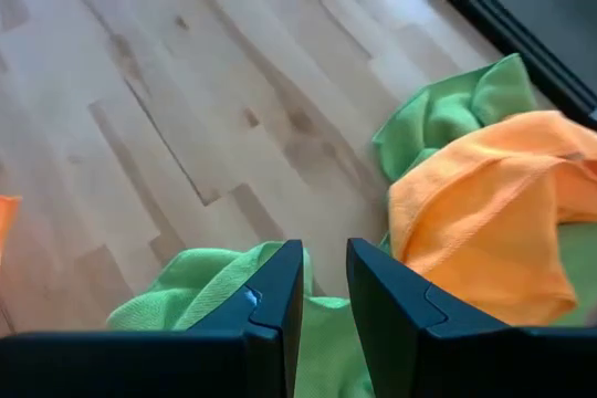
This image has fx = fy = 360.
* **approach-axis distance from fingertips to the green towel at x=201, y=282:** 15.3cm.
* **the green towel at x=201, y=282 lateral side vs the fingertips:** Left.
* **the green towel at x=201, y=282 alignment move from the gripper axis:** Left by 9.0cm; down by 11.2cm.
